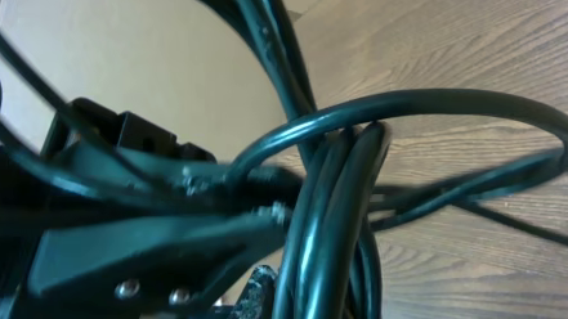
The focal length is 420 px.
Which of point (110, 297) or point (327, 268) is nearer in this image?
point (327, 268)

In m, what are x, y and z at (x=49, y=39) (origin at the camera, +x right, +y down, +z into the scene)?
(-0.513, -0.265, 0.925)

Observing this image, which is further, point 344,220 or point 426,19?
point 426,19

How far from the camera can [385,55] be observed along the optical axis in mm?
701

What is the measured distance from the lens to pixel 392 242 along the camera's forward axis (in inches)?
24.58

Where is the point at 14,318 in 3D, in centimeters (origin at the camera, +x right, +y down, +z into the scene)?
(-7.5, 4.4, 12.3)

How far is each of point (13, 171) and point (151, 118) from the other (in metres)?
0.89

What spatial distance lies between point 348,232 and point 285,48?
1.92 inches

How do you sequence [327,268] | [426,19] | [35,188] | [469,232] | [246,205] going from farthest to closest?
[426,19], [469,232], [35,188], [246,205], [327,268]

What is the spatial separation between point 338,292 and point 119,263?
7.5 centimetres

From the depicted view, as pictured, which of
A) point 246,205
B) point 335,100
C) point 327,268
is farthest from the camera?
point 335,100

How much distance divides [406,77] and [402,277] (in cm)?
29.9

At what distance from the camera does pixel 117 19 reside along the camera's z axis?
973 mm

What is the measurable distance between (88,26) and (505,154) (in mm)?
901

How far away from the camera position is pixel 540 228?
41.2cm

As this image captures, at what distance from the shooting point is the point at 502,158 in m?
0.46

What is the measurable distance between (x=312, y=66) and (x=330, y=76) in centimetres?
10.5

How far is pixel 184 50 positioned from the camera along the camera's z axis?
102.6 cm

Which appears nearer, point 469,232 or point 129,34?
point 469,232

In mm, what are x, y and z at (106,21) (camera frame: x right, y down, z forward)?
(-409, -320, 966)

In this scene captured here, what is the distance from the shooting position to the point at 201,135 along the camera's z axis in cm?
103.4

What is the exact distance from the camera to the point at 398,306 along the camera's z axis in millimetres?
592

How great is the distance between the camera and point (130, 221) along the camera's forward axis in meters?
0.12
